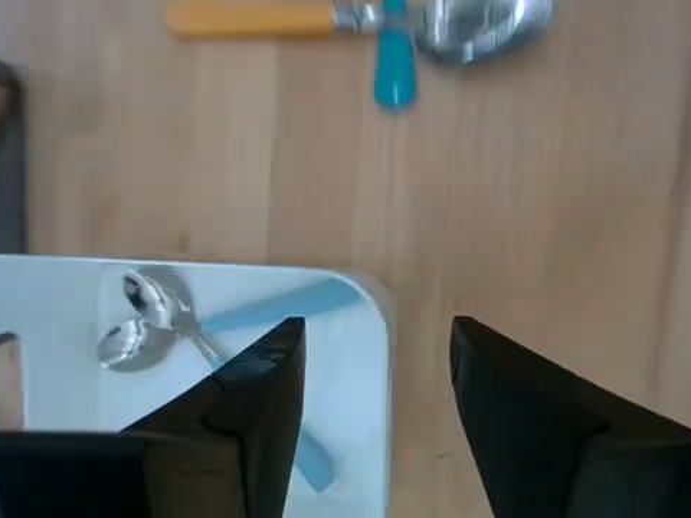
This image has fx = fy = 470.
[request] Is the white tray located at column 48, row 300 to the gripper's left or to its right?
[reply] Relative to my fingers, the white tray located at column 48, row 300 is on my left.
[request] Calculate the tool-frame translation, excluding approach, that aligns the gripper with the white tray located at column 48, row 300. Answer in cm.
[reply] The alignment correction needed for the white tray located at column 48, row 300 in the gripper frame is 15.8cm left and 4.5cm down.
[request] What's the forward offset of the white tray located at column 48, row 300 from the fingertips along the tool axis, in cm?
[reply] To be level with the white tray located at column 48, row 300, the gripper must still advance 12.2cm.
